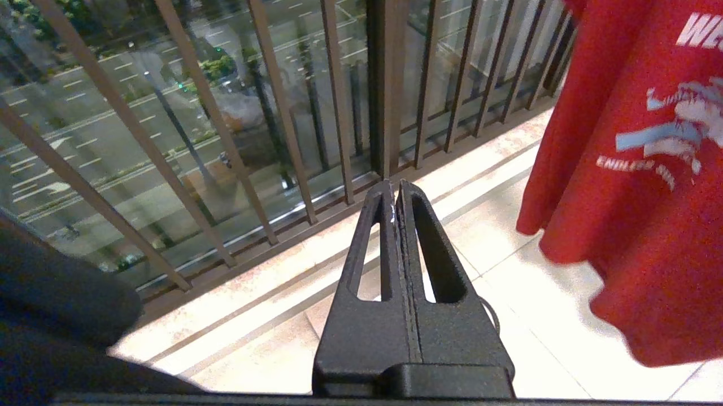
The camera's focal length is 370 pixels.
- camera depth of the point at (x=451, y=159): 139 centimeters.
